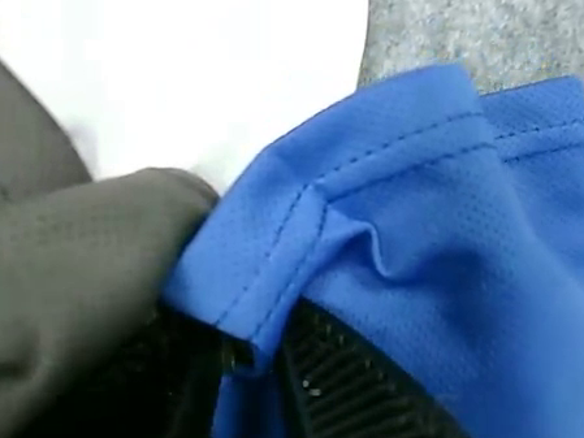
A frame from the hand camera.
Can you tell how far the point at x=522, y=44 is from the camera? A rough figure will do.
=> Depth: 15 cm.
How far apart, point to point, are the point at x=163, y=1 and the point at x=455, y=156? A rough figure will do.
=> ~7 cm
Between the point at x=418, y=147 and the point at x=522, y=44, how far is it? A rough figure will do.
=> About 5 cm apart.
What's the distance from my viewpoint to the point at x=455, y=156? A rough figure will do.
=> Its depth is about 12 cm.
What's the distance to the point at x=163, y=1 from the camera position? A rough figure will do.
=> Its depth is about 13 cm.
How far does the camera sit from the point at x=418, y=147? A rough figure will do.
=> 12 cm, roughly.
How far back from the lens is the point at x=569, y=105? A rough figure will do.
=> Roughly 14 cm from the viewpoint.
